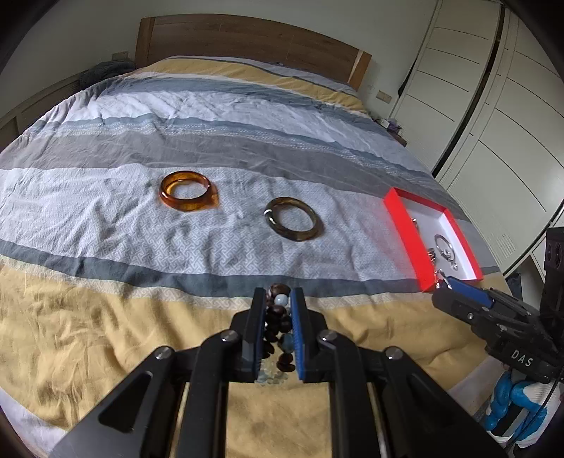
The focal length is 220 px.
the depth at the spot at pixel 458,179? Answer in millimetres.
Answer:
1085 mm
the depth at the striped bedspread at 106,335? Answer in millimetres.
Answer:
131 mm
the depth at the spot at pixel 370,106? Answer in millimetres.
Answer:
1635 mm
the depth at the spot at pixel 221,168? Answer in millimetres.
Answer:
316 mm
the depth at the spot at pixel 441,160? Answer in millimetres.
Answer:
1220 mm
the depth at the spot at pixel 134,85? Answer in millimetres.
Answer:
662 mm
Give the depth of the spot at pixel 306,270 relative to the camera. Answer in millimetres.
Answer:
243 mm
